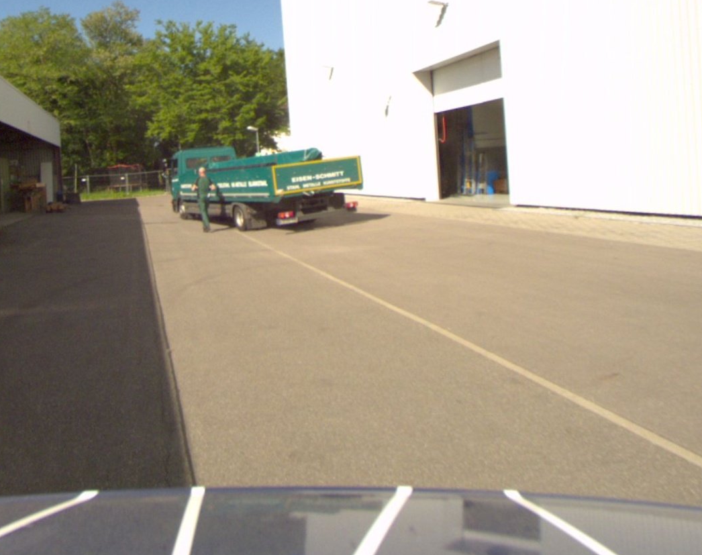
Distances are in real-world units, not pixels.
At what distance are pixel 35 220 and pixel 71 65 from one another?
29236 mm

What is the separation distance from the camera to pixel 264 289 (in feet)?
29.1

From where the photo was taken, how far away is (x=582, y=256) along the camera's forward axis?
34.3 ft

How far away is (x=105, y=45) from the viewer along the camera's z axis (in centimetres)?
5430

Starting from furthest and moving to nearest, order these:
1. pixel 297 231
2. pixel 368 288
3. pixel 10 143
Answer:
pixel 10 143 > pixel 297 231 > pixel 368 288

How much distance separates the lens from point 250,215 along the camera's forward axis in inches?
640

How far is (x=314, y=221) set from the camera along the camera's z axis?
1528 cm

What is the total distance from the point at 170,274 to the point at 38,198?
83.3ft

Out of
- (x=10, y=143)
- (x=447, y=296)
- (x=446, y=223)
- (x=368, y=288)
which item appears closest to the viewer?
(x=447, y=296)

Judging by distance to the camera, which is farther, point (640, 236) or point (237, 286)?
point (640, 236)

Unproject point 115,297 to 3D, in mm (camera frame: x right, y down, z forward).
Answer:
(-3351, 331, 8221)

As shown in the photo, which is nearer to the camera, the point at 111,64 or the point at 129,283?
the point at 129,283

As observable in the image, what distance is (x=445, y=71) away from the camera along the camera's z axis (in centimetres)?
2043

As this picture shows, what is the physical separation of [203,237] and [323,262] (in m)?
5.73

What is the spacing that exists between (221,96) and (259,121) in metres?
4.35

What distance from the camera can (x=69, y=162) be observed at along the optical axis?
46.5 meters

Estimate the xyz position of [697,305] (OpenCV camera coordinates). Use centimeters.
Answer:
(330, 20, 737)

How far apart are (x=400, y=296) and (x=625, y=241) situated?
506cm

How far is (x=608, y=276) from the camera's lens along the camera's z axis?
9.00 m

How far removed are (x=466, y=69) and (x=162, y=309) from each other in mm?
14722

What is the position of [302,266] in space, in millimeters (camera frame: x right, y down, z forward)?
(-987, -191, 11087)

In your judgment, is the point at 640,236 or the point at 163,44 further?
the point at 163,44

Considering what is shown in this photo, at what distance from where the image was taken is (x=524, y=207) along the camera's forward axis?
1658 centimetres
